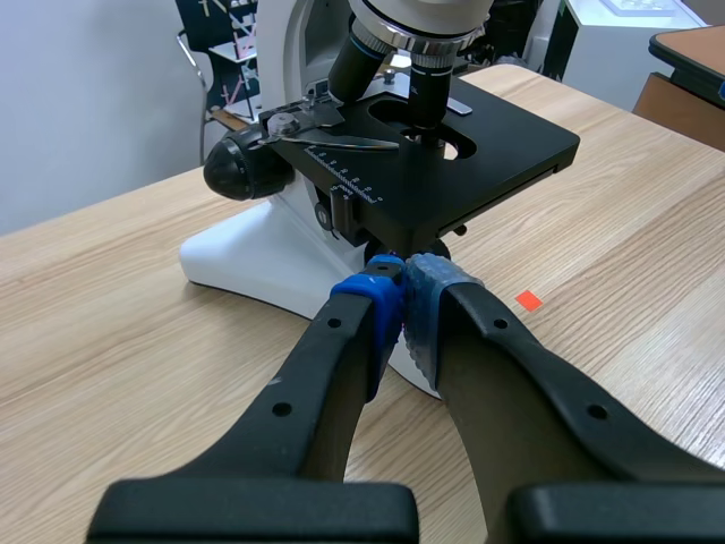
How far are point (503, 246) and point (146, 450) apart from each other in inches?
14.59

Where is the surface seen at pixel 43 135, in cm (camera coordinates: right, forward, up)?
(-77.8, 106.3, 34.9)

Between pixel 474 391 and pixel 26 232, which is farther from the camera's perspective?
pixel 26 232

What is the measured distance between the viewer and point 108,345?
377 mm

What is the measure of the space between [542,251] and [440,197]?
288 mm

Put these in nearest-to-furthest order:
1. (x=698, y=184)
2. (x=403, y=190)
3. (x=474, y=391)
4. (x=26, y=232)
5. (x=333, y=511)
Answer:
(x=333, y=511)
(x=474, y=391)
(x=403, y=190)
(x=26, y=232)
(x=698, y=184)

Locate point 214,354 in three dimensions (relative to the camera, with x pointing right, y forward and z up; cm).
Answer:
(-12.7, 37.2, -6.2)

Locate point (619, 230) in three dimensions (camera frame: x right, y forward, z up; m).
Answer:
(0.278, 0.487, 0.054)

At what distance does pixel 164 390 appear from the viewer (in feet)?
1.142

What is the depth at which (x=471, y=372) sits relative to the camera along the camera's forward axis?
9.8 centimetres

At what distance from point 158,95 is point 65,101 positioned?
12.30 inches

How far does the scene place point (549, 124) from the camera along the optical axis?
26.6cm

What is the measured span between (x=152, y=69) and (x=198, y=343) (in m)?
1.254

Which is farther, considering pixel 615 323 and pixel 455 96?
pixel 615 323

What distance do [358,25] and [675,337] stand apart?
37.0cm

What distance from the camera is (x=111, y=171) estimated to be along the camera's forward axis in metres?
1.262

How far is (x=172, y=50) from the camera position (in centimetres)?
135.9

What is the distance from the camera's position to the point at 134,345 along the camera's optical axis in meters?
0.377

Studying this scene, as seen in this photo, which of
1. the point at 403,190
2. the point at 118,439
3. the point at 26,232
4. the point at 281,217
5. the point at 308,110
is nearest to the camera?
the point at 403,190

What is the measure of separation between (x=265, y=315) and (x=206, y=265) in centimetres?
6.7

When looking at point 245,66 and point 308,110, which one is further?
point 245,66

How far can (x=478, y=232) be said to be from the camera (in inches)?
18.87

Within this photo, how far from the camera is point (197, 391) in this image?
348 mm
